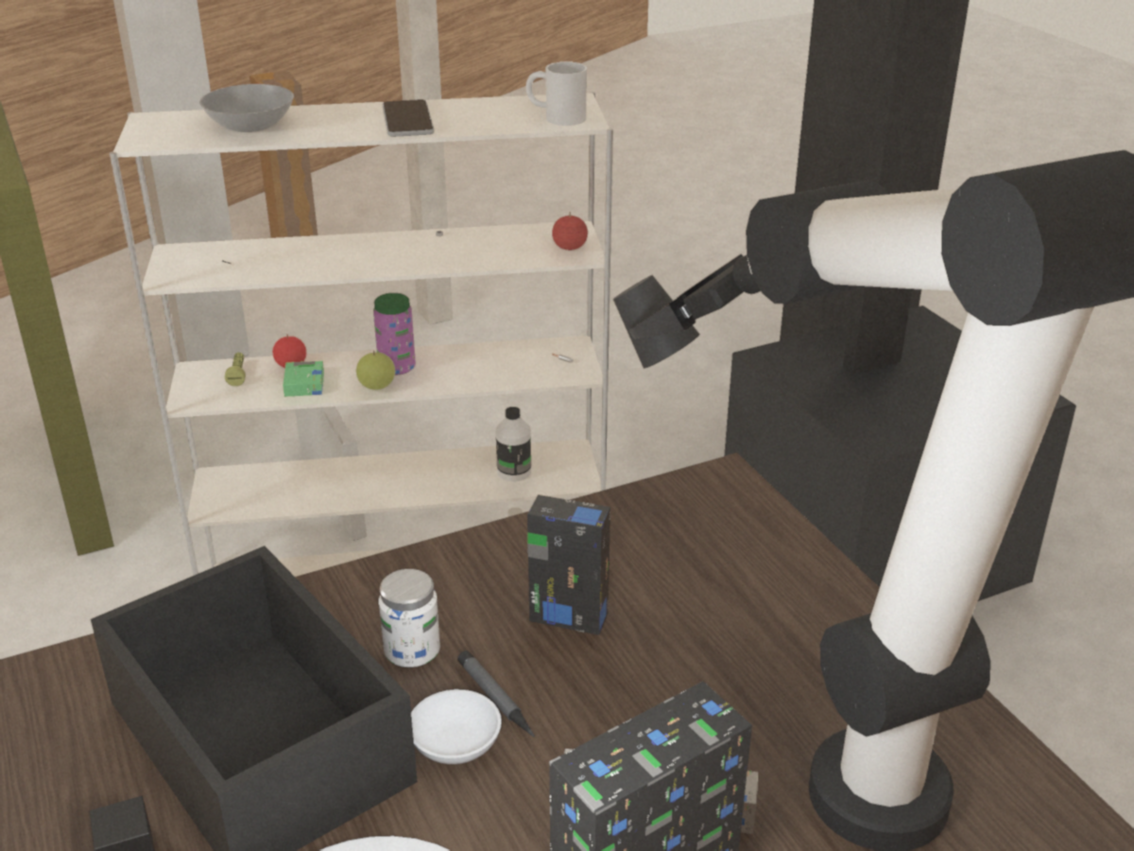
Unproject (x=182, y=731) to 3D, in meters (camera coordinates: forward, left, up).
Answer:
(1.212, 0.359, -0.286)

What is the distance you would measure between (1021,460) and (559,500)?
59.2cm

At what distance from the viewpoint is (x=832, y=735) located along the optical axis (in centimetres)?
132.8

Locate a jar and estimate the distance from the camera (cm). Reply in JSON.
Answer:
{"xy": [409, 617], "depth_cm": 141.1}

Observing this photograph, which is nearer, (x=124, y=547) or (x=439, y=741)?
(x=439, y=741)

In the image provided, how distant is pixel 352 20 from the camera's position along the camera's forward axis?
4.58m

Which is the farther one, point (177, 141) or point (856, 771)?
point (177, 141)

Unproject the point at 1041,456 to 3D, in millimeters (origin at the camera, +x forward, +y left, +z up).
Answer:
(2521, -923, -60)

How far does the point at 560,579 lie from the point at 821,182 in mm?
1798

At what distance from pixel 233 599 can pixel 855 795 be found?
69.4cm

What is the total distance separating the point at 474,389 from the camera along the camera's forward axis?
2.42 metres

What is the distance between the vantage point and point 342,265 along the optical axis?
229.7cm

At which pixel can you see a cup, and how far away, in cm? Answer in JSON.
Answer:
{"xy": [641, 309], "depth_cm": 151.9}

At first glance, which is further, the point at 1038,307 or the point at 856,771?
the point at 856,771

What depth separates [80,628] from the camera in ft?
8.55

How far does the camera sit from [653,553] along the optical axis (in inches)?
64.18

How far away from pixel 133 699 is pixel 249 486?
130.1cm

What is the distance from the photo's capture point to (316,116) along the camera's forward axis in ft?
7.28

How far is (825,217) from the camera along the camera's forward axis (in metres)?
1.19
